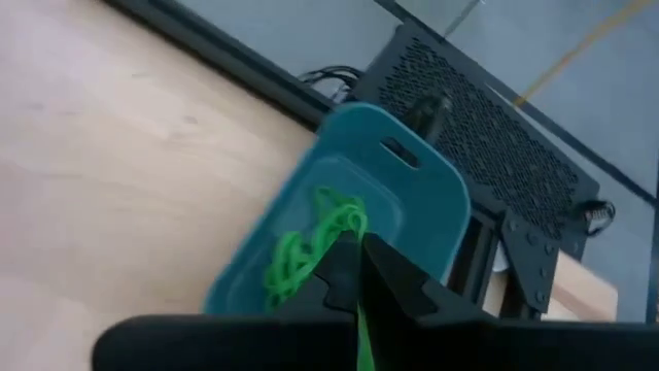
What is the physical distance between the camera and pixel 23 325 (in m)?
0.17

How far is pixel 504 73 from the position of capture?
5.427 ft

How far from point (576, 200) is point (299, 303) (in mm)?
876

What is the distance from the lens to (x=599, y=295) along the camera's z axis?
0.31 m

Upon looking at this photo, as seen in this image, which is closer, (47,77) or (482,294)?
(47,77)

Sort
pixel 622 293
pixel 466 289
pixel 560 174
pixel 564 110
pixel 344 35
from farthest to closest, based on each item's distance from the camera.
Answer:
pixel 564 110, pixel 622 293, pixel 344 35, pixel 560 174, pixel 466 289

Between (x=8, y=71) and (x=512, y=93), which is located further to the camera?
(x=512, y=93)

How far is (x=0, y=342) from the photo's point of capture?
0.532 ft

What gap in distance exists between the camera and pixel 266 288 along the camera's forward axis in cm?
20.3

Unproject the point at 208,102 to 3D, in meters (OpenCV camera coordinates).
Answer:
(-0.083, -0.056, 0.223)

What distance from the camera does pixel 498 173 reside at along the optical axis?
679 mm

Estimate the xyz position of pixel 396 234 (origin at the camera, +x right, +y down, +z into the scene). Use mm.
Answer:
(47, 35, 243)

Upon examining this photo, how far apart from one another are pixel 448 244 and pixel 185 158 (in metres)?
0.17

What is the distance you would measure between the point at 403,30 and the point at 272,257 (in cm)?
61.7

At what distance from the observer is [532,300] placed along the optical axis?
253 millimetres

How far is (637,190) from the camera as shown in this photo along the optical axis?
5.973ft

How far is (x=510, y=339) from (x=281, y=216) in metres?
0.19

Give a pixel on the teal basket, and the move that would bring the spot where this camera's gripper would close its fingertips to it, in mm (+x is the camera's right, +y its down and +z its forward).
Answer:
(413, 196), offset (47, -12, 128)

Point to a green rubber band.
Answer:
(361, 332)
